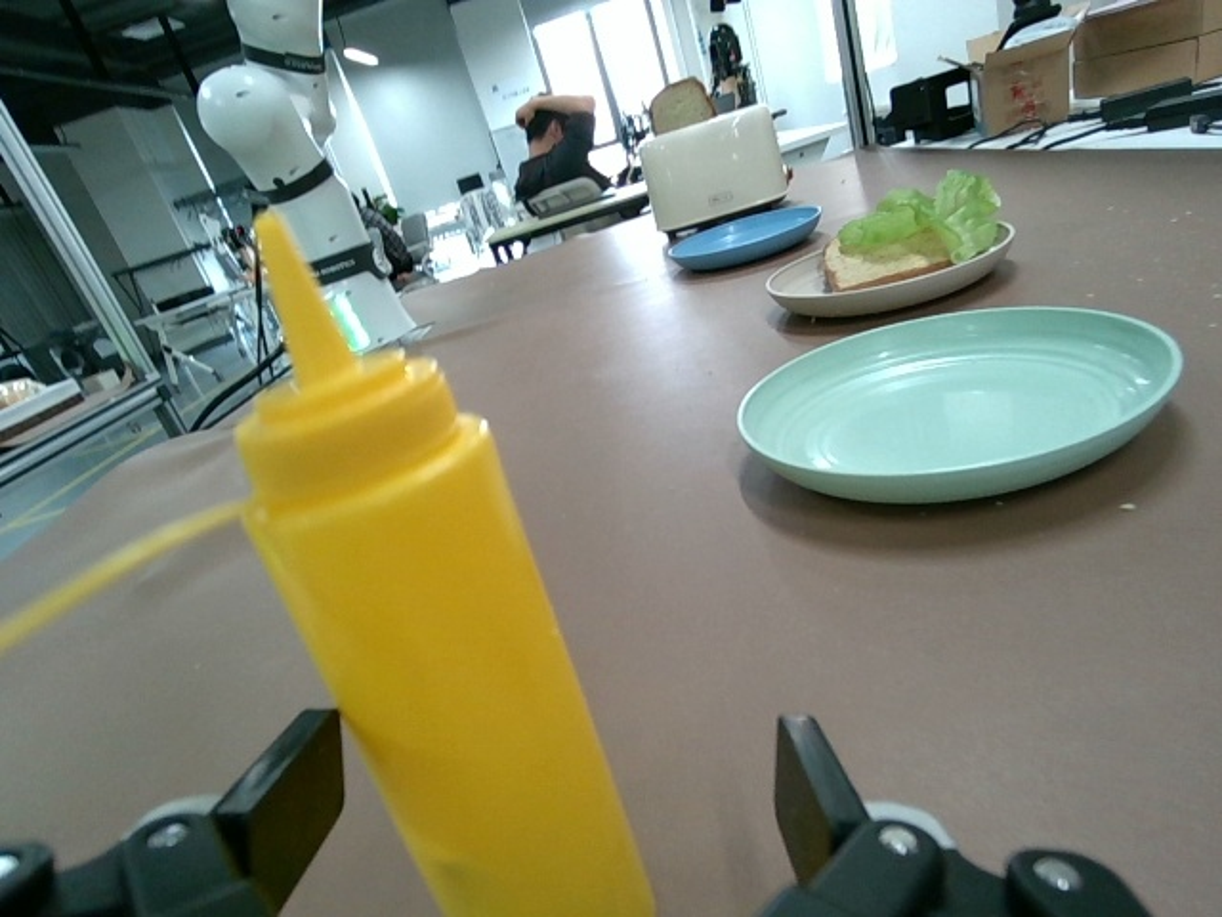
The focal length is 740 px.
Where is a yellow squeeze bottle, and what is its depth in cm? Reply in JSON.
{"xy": [384, 526], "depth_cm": 11.7}
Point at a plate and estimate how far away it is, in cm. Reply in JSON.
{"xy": [986, 402], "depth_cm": 37.5}
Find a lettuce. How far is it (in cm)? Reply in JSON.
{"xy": [965, 201], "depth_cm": 61.3}
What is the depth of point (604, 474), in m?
0.45
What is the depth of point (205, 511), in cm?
61.3
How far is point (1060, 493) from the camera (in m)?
0.29
